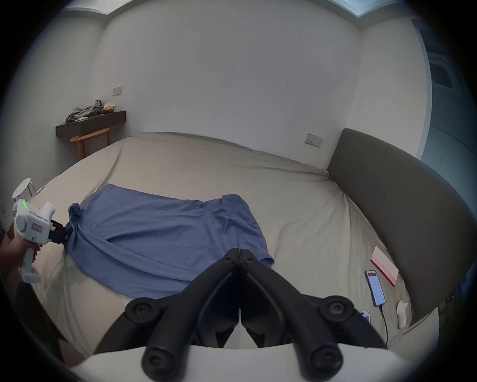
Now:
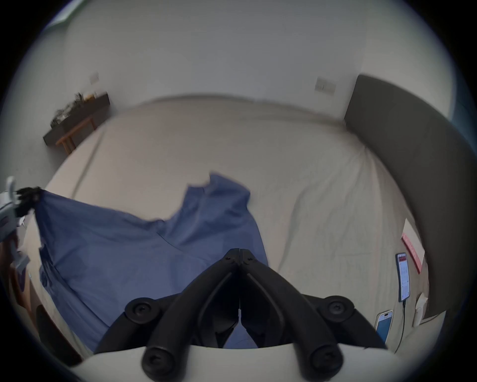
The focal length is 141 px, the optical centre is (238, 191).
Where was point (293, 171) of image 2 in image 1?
[280, 210]
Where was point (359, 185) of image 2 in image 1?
[332, 222]
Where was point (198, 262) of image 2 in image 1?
[214, 261]
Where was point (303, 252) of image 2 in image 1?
[285, 261]
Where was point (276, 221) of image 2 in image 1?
[267, 241]
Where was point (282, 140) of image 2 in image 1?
[273, 187]
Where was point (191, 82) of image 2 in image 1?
[203, 125]
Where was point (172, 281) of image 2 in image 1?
[194, 273]
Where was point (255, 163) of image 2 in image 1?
[253, 202]
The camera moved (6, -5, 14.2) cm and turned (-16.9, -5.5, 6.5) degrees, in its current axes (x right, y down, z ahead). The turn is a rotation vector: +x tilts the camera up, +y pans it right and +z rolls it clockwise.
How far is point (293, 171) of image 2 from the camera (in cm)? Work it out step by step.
Same point in image 1: (280, 210)
Lens distortion: small
With the camera's turn undone = (280, 210) rotated by (16.9, 5.5, -6.5) degrees = (295, 162)
Shift in y = 162 - 171 = -9 px, too small to triangulate
Depth by eye ~ 40.2 cm
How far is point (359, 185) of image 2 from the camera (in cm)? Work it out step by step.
Same point in image 1: (332, 222)
Lens distortion: too large to triangulate
Depth by eye ~ 38.9 cm
